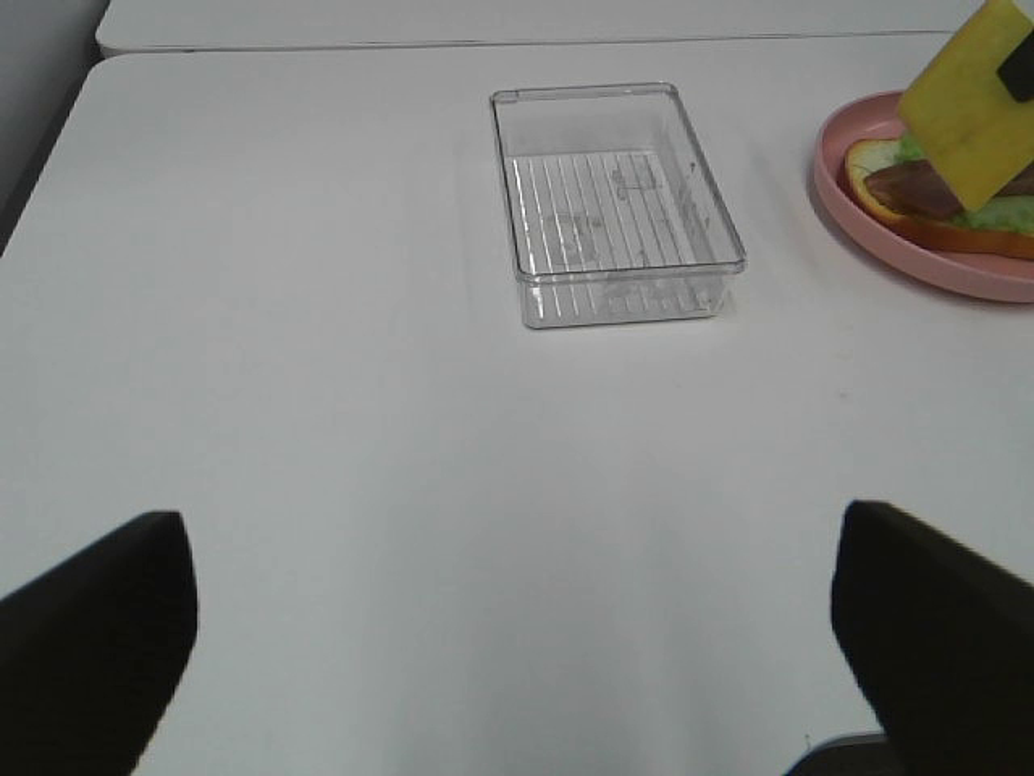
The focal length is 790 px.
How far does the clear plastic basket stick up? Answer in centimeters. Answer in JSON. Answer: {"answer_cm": 4.5}
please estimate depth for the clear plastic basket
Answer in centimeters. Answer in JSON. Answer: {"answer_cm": 55.9}
